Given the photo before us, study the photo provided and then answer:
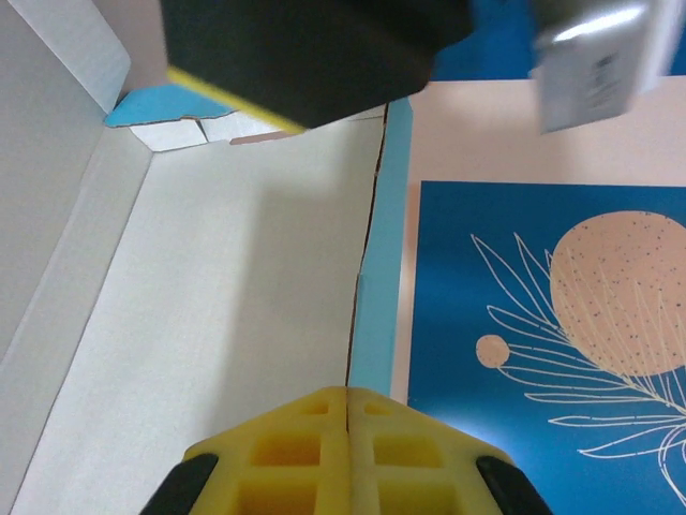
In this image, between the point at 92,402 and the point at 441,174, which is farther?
the point at 441,174

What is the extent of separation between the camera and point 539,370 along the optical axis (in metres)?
0.45

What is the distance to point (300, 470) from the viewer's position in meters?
0.06

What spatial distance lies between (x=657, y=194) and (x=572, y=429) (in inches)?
10.45

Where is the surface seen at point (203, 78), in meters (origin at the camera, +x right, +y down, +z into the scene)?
(-0.030, -0.039, 0.091)

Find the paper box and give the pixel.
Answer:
(376, 268)

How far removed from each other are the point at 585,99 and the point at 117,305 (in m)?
0.19

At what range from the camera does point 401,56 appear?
8.7 centimetres

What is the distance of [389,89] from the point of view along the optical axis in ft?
0.31

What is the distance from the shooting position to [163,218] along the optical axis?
0.19m

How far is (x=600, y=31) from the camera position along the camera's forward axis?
10.7 cm

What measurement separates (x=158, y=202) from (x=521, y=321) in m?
0.40

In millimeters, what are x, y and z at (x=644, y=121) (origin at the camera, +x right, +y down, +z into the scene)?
(333, -149, 457)

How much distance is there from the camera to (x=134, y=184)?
197 mm

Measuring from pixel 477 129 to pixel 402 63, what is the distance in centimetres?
44.1

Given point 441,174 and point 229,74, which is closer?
point 229,74

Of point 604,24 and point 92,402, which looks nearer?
point 604,24

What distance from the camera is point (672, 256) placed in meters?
0.44
